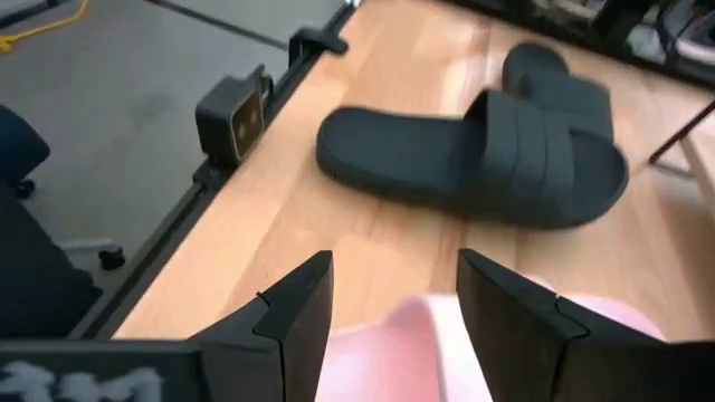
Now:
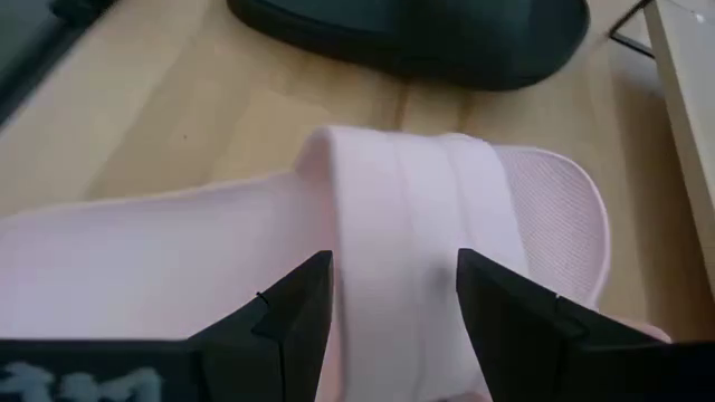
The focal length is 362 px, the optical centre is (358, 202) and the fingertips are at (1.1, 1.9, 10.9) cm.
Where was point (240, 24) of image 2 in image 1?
[327, 178]
